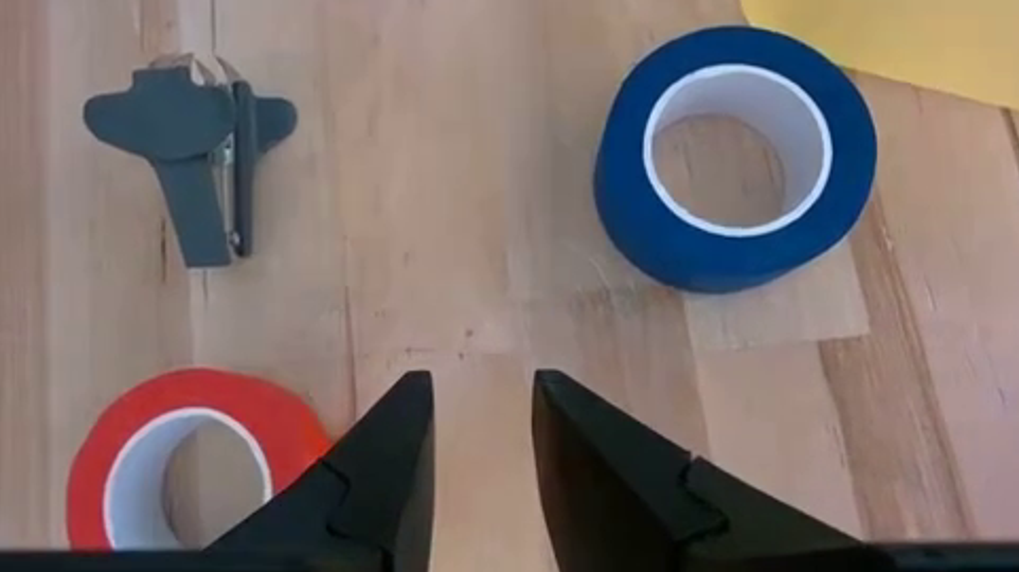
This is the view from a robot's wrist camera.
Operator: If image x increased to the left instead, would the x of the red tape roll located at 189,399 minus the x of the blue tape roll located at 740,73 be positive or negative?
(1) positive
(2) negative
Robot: 1
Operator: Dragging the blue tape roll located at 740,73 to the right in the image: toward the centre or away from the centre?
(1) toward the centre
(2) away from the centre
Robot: 2
